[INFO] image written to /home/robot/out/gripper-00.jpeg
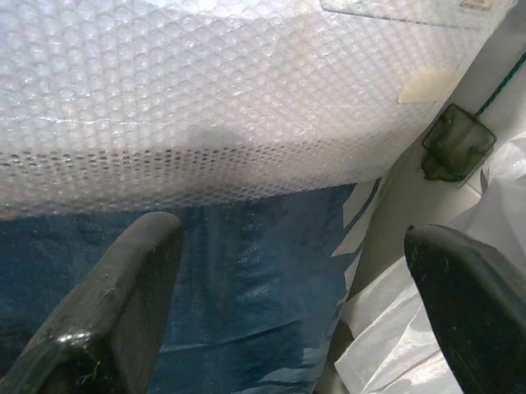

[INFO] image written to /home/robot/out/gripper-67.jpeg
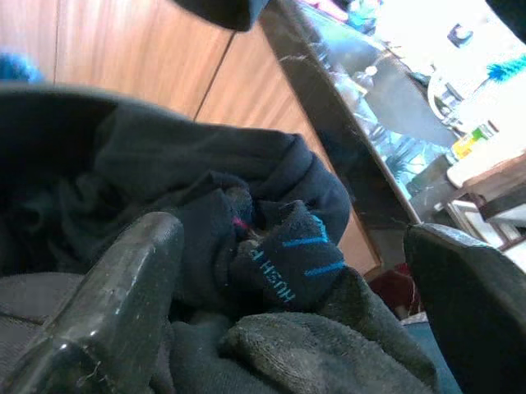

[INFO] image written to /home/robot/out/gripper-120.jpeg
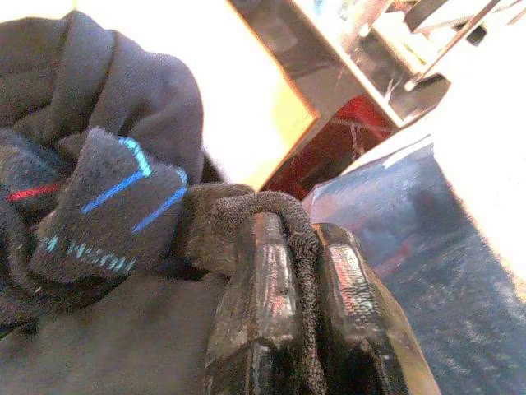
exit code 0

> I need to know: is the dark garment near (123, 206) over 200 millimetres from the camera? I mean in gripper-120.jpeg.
No.
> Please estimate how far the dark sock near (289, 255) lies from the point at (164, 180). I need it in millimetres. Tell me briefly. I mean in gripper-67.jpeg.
The distance of the dark sock near (289, 255) from the point at (164, 180) is about 115 millimetres.
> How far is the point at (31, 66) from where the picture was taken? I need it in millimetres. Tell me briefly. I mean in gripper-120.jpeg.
The distance between the lens and the point at (31, 66) is 126 millimetres.
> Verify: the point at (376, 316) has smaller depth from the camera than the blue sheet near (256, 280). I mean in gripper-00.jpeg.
No.
